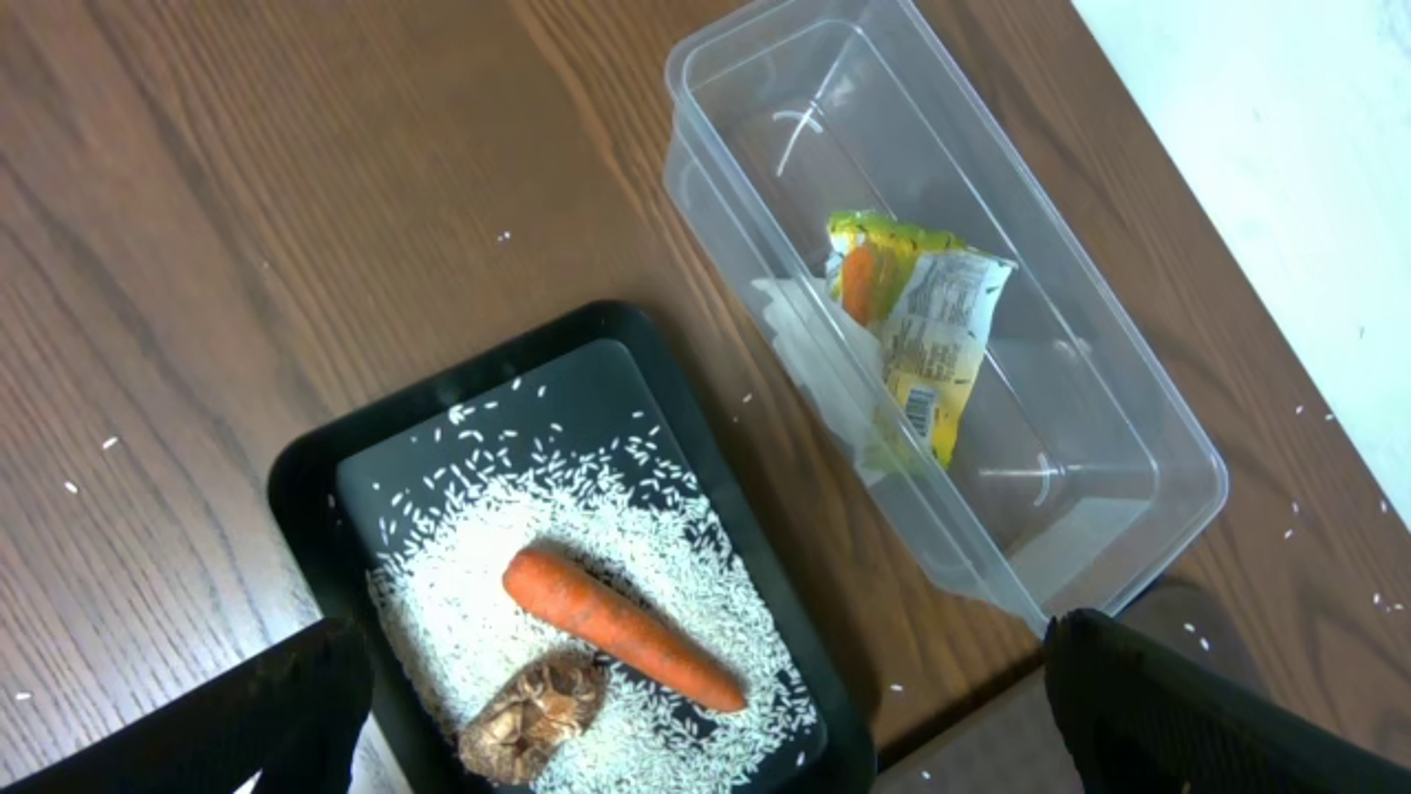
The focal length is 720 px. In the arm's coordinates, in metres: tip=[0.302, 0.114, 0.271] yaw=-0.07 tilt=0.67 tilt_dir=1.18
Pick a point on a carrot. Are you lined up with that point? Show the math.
Carrot: at (618, 625)
Where the gripper would land if it went straight down: (572, 555)
Error right in the image ≈ 0.021 m
Error up in the image ≈ -0.031 m
Image right, in the arm's axes = (cos(yaw), sin(yaw)) = (cos(-0.07), sin(-0.07)) = (0.998, -0.070)
Image up, in the arm's axes = (-sin(yaw), cos(yaw)) = (0.070, 0.998)
Move = error right × image right + error up × image up = 0.021 × (0.998, -0.070) + (-0.031) × (0.070, 0.998) = (0.019, -0.032) m
Target = tip + move = (0.302, 0.114) + (0.019, -0.032) = (0.321, 0.082) m
Length of the move = √(0.019² + (-0.032)²) = 0.037 m
Lined up (within 0.02 m)? 0.037 ≥ 0.02, so no
